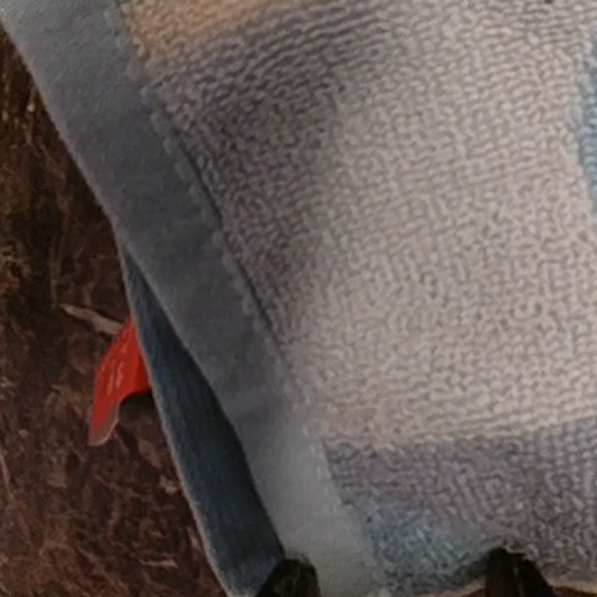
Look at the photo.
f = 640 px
To drag the towel at x=534, y=151 across to the red tag at x=121, y=375, does it go up or down in the image?

Down

The towel at x=534, y=151 is the destination. Which way should the red tag at x=121, y=375 be pushed: left or right?

Right

If the red tag at x=121, y=375 is the reference, is the towel at x=534, y=151 farther from the camera or closer?

Closer

